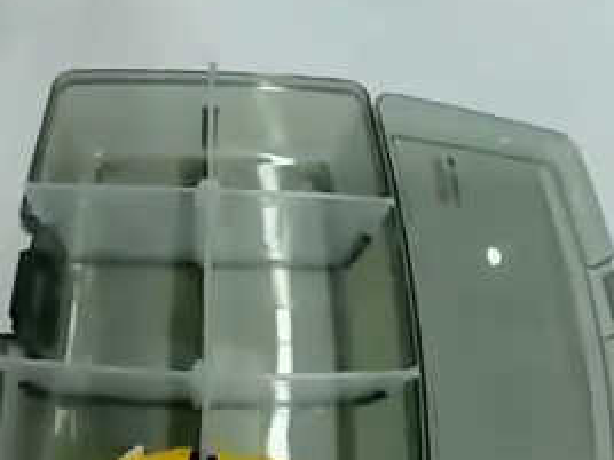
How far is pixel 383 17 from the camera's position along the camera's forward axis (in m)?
0.277

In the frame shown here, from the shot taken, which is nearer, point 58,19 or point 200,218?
point 200,218

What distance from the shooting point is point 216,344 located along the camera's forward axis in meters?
0.165

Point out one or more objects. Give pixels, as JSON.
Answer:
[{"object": "clear divider", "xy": [207, 252]}]

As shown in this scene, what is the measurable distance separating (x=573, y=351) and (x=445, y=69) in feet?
0.552

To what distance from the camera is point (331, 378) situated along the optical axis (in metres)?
0.119

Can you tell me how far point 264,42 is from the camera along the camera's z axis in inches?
9.58

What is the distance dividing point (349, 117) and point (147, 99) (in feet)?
0.247

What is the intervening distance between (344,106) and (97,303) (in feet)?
0.381

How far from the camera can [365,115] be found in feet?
0.576

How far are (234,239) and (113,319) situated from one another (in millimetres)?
52

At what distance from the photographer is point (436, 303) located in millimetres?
162

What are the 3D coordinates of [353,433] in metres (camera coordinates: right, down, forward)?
(0.018, 0.069, 0.156)

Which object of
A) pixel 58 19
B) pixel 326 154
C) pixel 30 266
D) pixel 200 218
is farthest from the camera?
pixel 58 19

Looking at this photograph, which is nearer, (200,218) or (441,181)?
(200,218)

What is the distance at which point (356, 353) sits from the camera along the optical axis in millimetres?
166

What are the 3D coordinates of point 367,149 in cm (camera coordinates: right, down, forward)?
(2.3, -2.9, 17.5)

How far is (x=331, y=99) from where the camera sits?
174mm
